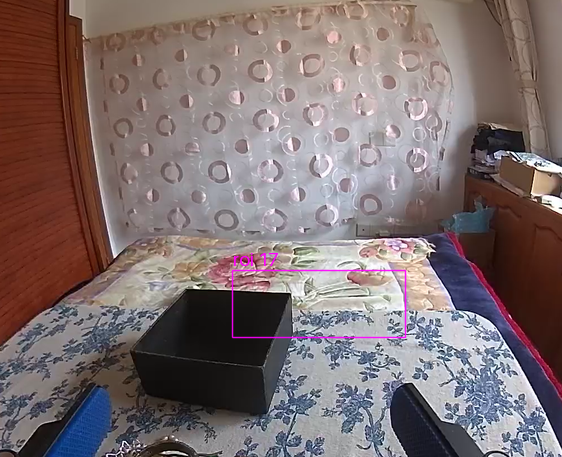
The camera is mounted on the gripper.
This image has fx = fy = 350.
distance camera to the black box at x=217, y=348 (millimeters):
369
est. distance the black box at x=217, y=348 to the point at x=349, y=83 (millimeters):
1976
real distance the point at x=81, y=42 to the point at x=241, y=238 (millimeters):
1836
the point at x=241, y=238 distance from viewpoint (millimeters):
2298
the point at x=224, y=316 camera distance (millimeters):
381
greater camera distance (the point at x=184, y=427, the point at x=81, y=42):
point at x=81, y=42
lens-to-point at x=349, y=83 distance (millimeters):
1973
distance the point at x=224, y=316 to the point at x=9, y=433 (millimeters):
281
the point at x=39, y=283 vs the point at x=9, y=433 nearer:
point at x=9, y=433
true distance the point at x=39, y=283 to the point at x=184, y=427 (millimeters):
1071
